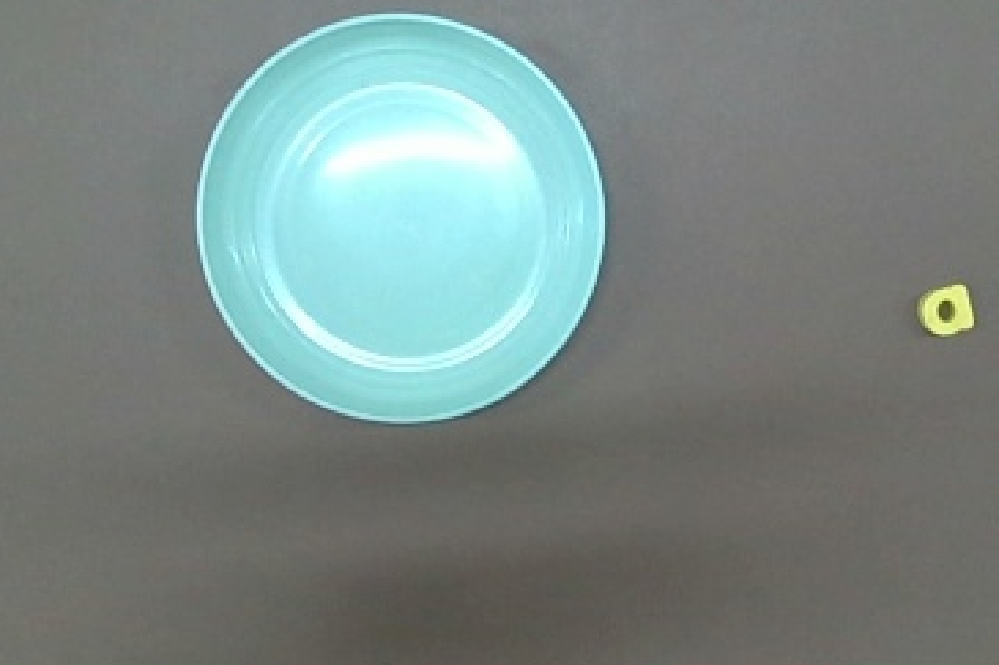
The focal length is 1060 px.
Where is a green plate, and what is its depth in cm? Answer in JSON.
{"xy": [400, 195], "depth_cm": 53.2}
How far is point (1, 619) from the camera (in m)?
0.560
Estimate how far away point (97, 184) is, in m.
0.534
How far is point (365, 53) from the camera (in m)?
0.513
